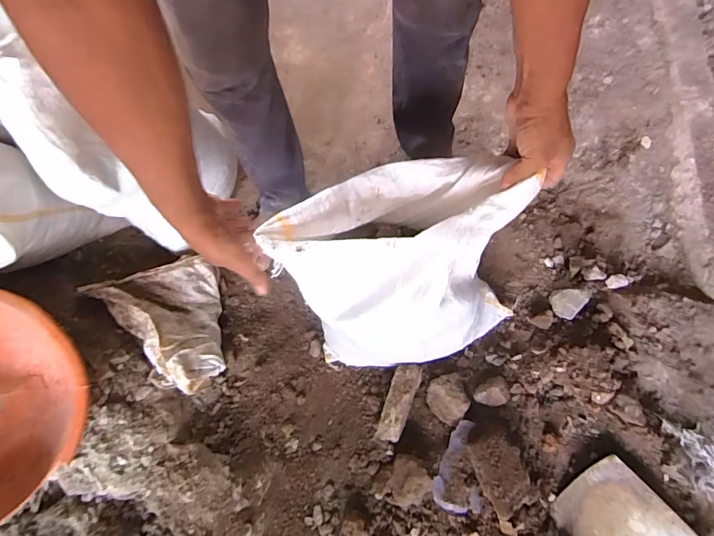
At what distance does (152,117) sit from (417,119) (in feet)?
2.098

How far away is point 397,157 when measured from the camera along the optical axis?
102.2 cm

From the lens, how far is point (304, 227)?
0.561 m

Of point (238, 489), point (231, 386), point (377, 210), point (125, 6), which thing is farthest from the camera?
point (231, 386)

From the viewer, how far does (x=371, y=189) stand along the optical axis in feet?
1.967

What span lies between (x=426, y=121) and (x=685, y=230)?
61.0cm

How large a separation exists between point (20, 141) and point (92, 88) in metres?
0.351

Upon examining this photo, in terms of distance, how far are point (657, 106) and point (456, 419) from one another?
2.873ft

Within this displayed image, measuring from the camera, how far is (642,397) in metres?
0.758

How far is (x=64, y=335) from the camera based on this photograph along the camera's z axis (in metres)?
0.698

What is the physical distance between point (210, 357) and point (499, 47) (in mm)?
1046

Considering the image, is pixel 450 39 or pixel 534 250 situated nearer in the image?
pixel 450 39

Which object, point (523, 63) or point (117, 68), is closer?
point (117, 68)

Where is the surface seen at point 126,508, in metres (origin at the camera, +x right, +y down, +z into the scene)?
(-0.423, 0.441, 0.762)

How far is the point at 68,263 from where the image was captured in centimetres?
89.1

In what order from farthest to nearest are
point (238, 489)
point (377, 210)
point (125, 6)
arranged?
1. point (238, 489)
2. point (377, 210)
3. point (125, 6)

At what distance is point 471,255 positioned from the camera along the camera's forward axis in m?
0.622

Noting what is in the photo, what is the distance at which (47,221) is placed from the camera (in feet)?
2.474

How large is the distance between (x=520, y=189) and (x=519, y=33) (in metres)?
0.165

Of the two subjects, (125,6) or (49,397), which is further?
(49,397)

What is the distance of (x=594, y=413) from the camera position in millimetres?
761

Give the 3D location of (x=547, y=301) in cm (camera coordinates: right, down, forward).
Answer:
(39.3, 6.9, 85.2)

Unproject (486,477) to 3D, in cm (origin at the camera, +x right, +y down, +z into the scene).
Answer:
(21.6, 34.9, 69.2)
